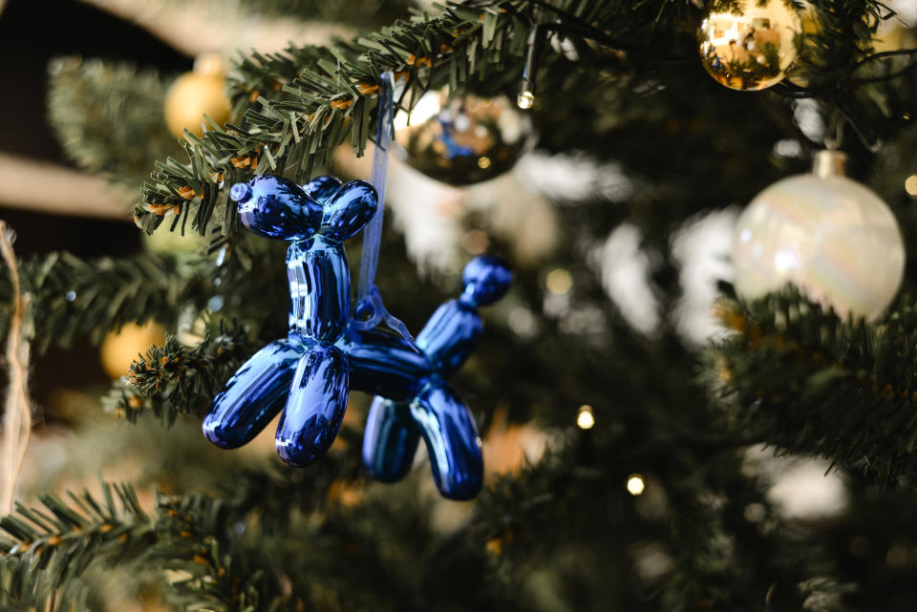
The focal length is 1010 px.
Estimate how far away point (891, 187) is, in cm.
52.0
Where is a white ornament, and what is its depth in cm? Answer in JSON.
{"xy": [821, 241], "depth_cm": 39.3}
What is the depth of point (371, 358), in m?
0.35
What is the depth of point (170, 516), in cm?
37.4
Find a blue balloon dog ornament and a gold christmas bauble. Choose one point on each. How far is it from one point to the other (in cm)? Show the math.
Blue balloon dog ornament: pixel (352, 347), depth ≈ 34.6 cm
Gold christmas bauble: pixel (462, 137), depth ≈ 42.7 cm
Gap across the image ≈ 9.4 cm
Depth gap = 42.7 - 34.6 = 8.1 cm
Total distance = √(gap across the image² + depth gap²) = √(9.4² + 8.1²) = 12.4 cm
